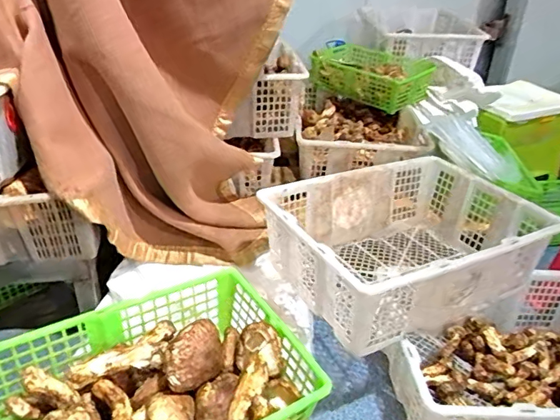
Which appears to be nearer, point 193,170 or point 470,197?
point 193,170

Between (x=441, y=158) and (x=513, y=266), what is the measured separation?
0.347 meters

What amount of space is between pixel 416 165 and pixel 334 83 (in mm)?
478

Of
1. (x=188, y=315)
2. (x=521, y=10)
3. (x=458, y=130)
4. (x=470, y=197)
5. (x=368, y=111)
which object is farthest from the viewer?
(x=521, y=10)

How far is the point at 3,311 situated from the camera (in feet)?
3.431

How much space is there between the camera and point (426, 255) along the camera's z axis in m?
1.060

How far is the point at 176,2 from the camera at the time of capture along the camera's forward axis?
95.1cm

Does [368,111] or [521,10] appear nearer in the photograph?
[368,111]

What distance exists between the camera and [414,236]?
1.119m

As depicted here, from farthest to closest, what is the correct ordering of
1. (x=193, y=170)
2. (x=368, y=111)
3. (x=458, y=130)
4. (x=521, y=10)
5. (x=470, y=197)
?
(x=521, y=10) → (x=368, y=111) → (x=458, y=130) → (x=470, y=197) → (x=193, y=170)

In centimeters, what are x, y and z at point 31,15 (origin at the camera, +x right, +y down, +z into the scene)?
(-41.6, -32.6, 80.1)

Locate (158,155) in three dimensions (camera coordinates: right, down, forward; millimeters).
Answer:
(-218, -98, 860)

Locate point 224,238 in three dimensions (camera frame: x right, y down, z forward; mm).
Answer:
(-117, 61, 1013)

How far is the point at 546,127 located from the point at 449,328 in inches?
31.27

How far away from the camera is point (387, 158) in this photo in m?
1.171

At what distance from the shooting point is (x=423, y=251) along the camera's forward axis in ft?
3.519

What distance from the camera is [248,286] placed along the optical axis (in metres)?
0.605

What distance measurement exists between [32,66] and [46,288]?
50.7 centimetres

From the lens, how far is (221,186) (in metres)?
1.077

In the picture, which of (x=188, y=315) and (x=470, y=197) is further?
(x=470, y=197)

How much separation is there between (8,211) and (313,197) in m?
0.566

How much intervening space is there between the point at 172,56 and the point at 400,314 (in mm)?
685

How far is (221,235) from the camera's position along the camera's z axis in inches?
39.75
